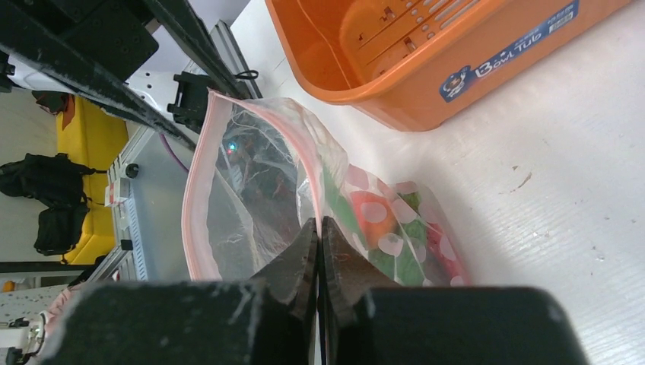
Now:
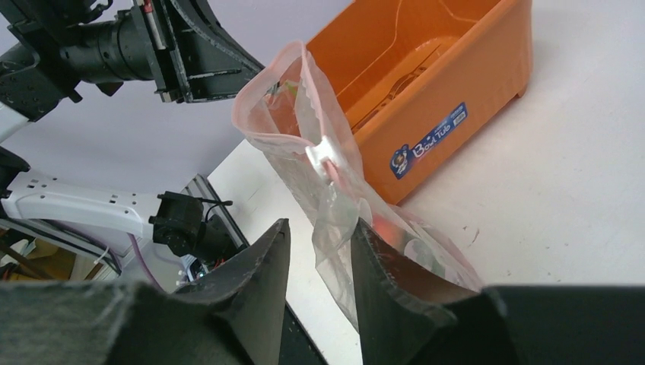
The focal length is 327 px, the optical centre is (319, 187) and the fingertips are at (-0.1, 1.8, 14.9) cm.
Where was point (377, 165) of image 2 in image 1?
[421, 94]
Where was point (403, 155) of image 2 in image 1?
[460, 78]
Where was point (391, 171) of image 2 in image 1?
[440, 96]
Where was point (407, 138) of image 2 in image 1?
[468, 60]
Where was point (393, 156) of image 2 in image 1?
[446, 81]
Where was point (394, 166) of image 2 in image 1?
[445, 90]
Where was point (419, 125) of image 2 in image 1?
[489, 44]
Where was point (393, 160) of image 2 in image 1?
[445, 85]
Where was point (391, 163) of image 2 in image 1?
[441, 88]
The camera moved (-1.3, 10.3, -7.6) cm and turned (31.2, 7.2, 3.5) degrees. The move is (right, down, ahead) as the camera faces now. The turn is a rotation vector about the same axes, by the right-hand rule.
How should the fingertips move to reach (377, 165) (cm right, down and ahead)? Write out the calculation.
In image 1: (421, 94)
Lens distortion: small
Corrected for the turn = (421, 94) rotated by (-31.2, -7.2, -3.5) degrees = (376, 272)
Parallax in y = 272 − 165 = 107 px
Pixels from centre = 272 − 187 = 85 px
Depth = (focal length × move down − pixels from centre × move ahead) ÷ parallax = (327 × 10.3 − 85 × (-7.6)) ÷ 107 = (3368.1 − (-646)) ÷ 107 = 4014.1 ÷ 107 = 37.5 cm
Right of the camera = (x − centre x) × depth ÷ focal length = (377 − 319) × 37.5 ÷ 327 = 6.7 cm
Down from the camera = (y − centre y) × depth ÷ focal length = (165 − 187) × 37.5 ÷ 327 = -2.5 cm
From the fingertips = (right, down, depth) − fingertips = (6.7, -2.5, 37.5) − (-0.1, 1.8, 14.9) = (6.8, -4.3, 22.6) cm
Would the fingertips close on that exact spot? no
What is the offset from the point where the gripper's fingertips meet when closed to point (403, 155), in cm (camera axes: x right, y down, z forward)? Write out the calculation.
In image 1: (460, 78)
Lens distortion: small
Corrected for the turn = (460, 78) rotated by (-31.2, -7.2, -3.5) degrees = (408, 255)
Parallax in y = 255 − 155 = 100 px
Pixels from centre = 255 − 187 = 68 px
Depth = (focal length × move down − pixels from centre × move ahead) ÷ parallax = (327 × 10.3 − 68 × (-7.6)) ÷ 100 = (3368.1 − (-516.8)) ÷ 100 = 3884.9 ÷ 100 = 38.8 cm
Right of the camera = (x − centre x) × depth ÷ focal length = (403 − 319) × 38.8 ÷ 327 = 10.0 cm
Down from the camera = (y − centre y) × depth ÷ focal length = (155 − 187) × 38.8 ÷ 327 = -3.8 cm
From the fingertips = (right, down, depth) − fingertips = (10.0, -3.8, 38.8) − (-0.1, 1.8, 14.9) = (10.1, -5.6, 23.9) cm
Would the fingertips close on that exact spot? no
